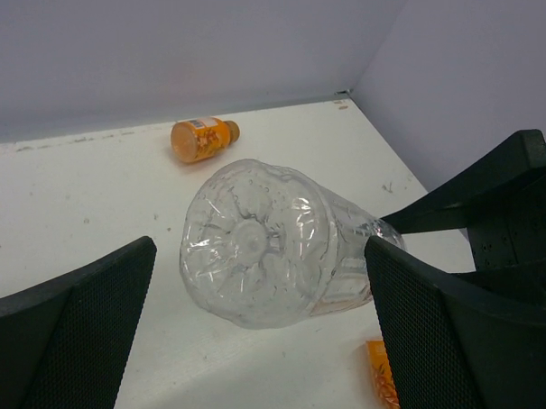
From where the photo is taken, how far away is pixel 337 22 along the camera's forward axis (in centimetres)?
67.4

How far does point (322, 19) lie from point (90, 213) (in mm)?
526

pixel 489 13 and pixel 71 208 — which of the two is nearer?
pixel 71 208

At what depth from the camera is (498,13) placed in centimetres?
60.1

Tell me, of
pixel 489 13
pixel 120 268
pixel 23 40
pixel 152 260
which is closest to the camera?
pixel 120 268

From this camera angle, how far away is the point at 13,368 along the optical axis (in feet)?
0.243

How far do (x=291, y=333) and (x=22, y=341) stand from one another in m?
0.431

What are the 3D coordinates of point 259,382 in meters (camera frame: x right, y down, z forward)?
(-0.017, 0.217, 0.426)

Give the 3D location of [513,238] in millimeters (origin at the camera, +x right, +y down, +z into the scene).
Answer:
(128, 18, 184)

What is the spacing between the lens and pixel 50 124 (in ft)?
1.781

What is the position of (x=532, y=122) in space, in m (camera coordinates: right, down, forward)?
(0.448, -0.142, 0.597)

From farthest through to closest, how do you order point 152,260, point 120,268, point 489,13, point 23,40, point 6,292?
point 489,13 > point 23,40 > point 6,292 > point 152,260 > point 120,268

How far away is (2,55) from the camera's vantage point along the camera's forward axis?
436mm

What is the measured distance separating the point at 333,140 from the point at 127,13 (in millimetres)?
440

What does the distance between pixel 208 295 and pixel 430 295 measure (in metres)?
0.093

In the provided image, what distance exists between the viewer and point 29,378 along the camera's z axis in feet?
0.258

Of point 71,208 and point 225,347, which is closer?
point 225,347

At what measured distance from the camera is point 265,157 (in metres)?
0.649

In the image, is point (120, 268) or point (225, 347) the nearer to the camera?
point (120, 268)

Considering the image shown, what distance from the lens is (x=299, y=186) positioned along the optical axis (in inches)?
5.27

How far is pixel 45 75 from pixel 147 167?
182 millimetres

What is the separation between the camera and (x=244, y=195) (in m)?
0.140

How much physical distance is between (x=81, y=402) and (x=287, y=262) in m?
0.077
